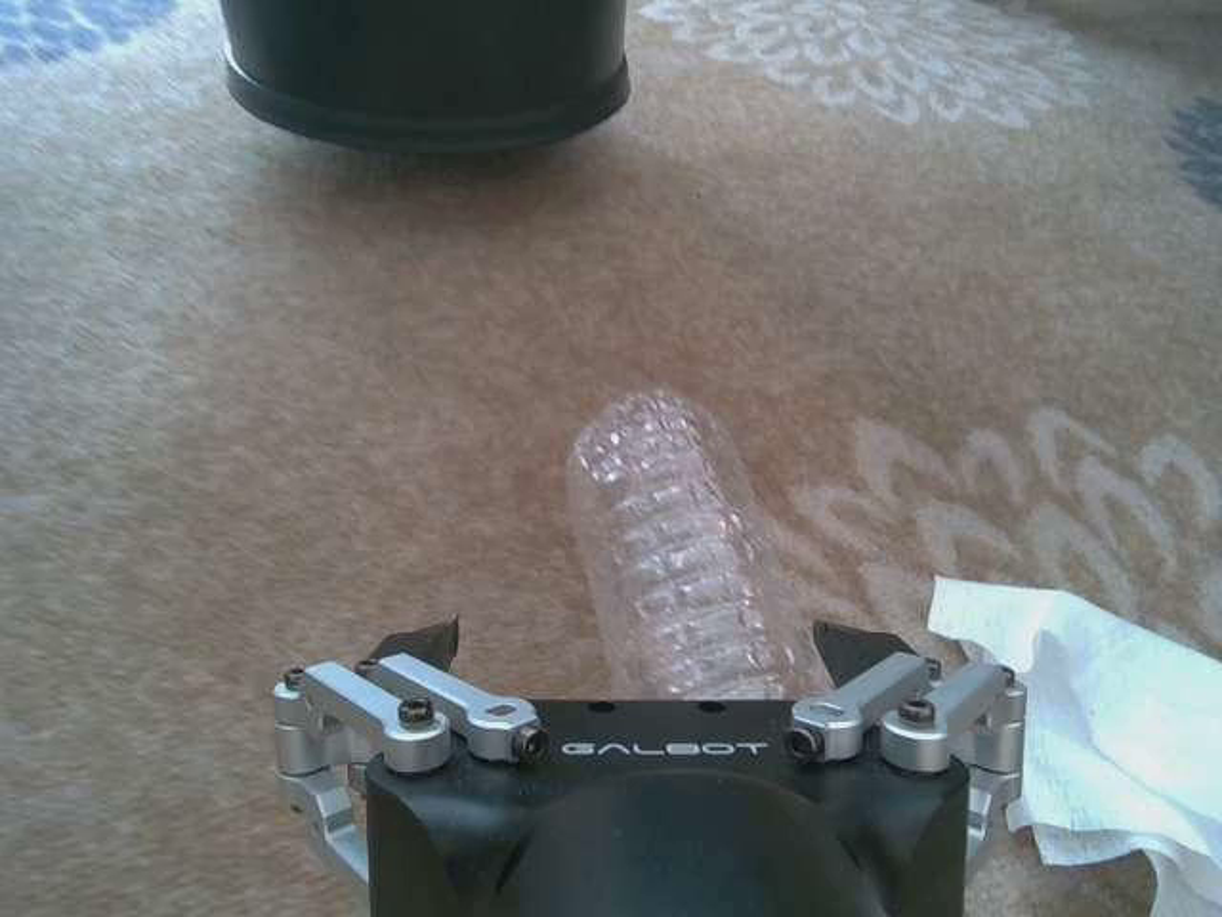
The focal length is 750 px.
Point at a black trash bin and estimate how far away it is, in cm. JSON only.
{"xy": [424, 79], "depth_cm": 35.1}
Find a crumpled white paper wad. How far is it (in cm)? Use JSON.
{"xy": [1095, 721], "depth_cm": 23.8}
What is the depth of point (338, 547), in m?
0.26
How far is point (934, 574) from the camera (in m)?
0.29
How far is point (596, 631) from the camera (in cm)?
25.6
